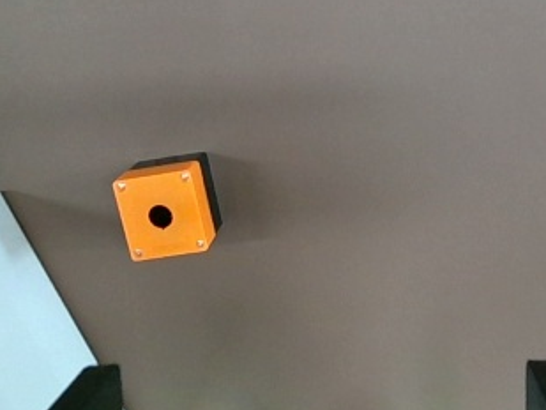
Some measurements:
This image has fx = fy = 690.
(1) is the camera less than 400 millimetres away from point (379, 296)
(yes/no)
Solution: No.
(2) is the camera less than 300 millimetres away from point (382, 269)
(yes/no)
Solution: No.
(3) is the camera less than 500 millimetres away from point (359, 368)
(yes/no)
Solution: No.
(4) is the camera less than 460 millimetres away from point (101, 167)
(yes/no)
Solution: No.
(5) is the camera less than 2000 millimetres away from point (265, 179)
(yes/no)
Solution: Yes.
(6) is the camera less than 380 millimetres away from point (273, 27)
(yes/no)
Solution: No.
